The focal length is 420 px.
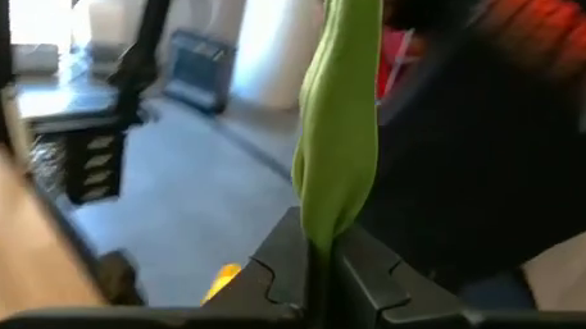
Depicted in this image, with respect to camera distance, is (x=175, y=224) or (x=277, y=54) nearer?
(x=175, y=224)

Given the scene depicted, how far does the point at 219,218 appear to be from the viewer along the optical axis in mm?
2406

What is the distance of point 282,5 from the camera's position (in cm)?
356.3

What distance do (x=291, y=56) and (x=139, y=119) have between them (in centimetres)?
301.8

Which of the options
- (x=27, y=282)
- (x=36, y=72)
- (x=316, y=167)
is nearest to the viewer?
(x=316, y=167)

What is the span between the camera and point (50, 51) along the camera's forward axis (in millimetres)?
3102

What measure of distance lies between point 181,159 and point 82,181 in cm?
201.1

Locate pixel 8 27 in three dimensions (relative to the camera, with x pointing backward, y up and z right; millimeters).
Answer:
(-644, 223, -463)

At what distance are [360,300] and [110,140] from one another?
3.101 ft

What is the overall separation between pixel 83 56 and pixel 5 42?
10.082 feet

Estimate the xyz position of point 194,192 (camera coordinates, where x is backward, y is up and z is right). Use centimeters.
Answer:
(-257.8, -17.5, -61.9)

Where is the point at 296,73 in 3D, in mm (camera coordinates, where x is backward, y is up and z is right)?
(-3942, 867, 32)

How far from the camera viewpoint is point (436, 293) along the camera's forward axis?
0.213 feet

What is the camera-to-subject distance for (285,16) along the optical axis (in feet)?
11.800

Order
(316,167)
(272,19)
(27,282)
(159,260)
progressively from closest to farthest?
(316,167), (27,282), (159,260), (272,19)

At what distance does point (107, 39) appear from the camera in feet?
11.280

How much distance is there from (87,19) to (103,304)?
3384 mm

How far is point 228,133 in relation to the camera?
11.415ft

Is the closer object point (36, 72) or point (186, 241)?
point (186, 241)

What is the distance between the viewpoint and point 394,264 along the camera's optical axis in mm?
75

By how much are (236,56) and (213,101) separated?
462 mm

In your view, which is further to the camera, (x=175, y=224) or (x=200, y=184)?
(x=200, y=184)

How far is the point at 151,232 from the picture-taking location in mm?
2144
